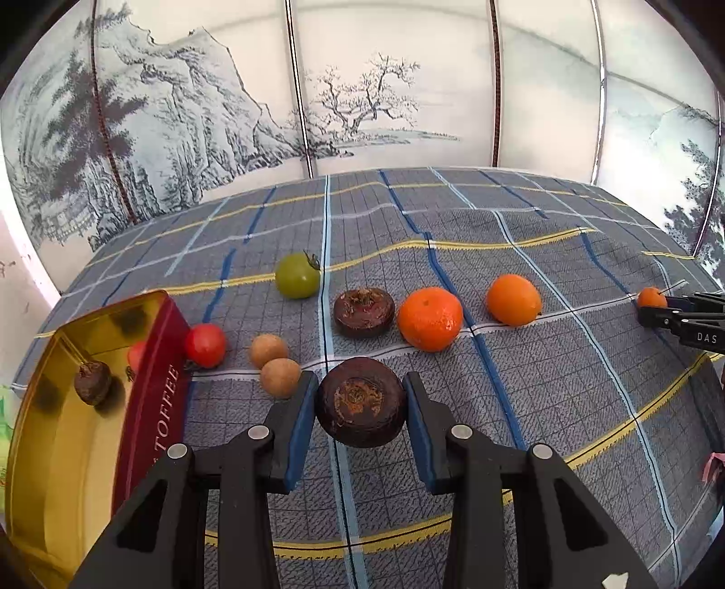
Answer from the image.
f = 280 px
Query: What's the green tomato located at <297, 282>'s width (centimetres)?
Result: 3.7 centimetres
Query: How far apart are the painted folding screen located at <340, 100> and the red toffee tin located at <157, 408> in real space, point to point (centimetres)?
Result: 66.2 centimetres
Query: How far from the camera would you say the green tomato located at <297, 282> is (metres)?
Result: 0.211 metres
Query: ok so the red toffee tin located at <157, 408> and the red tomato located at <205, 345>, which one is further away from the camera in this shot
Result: the red tomato
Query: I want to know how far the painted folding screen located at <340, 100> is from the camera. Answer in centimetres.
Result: 50.8 centimetres
